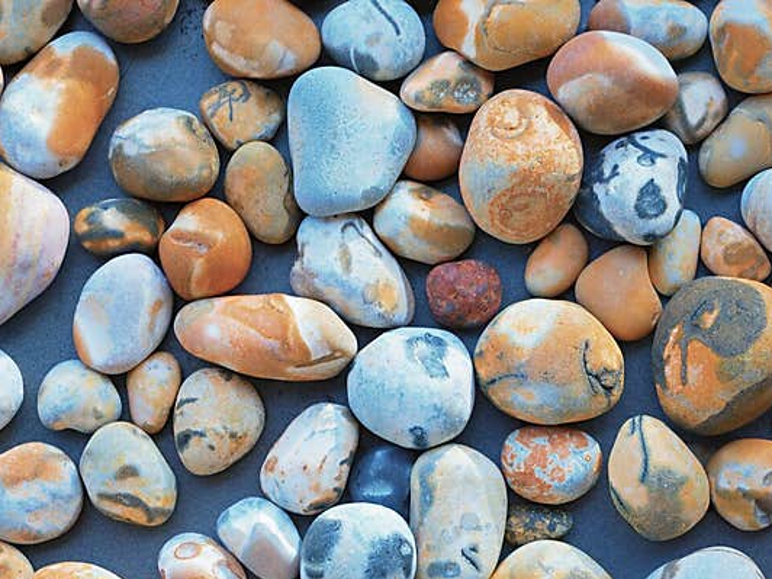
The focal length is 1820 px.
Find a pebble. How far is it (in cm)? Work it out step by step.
Position in the image: (267, 335)
Endpoints: (173, 324), (357, 347)
Apparent size = √((357 - 173)² + (347 - 324)²) = 185 px
Actual size ≈ 5.3 cm
Distance = focal length · actual size / apparent size = 1820 · 5.3 / 185 = 52.1 cm
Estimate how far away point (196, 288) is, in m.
0.53
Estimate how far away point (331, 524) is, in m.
0.51
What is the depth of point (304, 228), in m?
0.53
